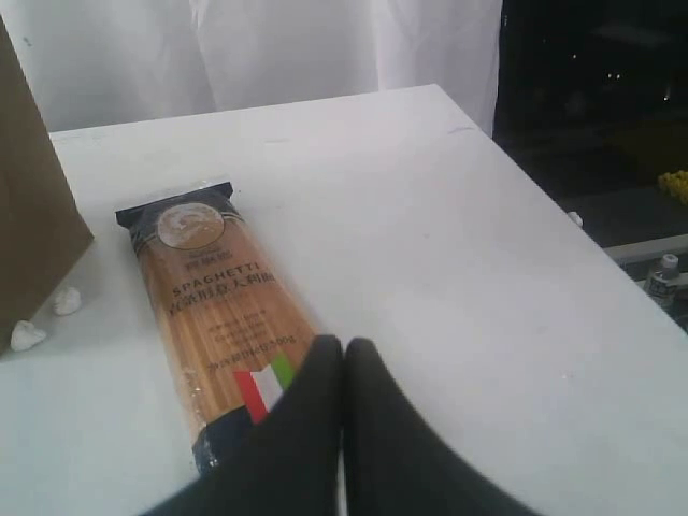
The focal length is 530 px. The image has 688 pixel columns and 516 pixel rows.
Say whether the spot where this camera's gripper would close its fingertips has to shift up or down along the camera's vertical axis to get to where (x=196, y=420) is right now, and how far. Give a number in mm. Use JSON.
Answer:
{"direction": "down", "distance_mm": 67}

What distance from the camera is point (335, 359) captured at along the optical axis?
10.2cm

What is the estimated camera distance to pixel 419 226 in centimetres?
45.2

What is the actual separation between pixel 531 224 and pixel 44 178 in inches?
15.13

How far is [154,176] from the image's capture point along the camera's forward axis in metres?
0.559

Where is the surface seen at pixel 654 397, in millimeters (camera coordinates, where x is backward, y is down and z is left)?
(-298, 90, -173)

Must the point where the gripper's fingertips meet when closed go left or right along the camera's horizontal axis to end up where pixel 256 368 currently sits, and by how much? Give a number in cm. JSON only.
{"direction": "left", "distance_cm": 4.8}

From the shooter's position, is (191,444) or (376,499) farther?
(191,444)

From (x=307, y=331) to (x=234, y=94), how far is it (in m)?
0.549

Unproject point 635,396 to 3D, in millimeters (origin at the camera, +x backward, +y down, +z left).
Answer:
(-300, 90, -164)

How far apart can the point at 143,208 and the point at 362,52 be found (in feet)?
1.543

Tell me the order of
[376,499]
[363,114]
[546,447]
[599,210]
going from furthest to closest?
1. [599,210]
2. [363,114]
3. [546,447]
4. [376,499]

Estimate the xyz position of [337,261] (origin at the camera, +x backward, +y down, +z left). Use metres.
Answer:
(-0.419, 0.021, 0.005)

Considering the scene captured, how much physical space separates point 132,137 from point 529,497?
0.576 meters

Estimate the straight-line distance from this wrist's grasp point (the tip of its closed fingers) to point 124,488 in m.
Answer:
0.215

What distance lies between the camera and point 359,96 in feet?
2.353

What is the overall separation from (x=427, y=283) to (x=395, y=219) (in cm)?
8.8

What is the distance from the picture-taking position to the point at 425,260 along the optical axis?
41.3 cm

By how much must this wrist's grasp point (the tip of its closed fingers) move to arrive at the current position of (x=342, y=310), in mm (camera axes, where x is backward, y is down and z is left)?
(-253, 21, 0)

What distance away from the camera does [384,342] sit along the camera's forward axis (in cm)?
34.6

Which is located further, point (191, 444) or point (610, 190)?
point (610, 190)

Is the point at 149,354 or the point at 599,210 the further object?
the point at 599,210

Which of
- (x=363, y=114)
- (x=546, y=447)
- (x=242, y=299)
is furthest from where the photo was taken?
(x=363, y=114)

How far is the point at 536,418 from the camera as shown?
0.960 ft

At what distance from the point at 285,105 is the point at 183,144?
15.3cm

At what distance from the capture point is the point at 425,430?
0.264 ft

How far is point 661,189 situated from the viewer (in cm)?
191.3
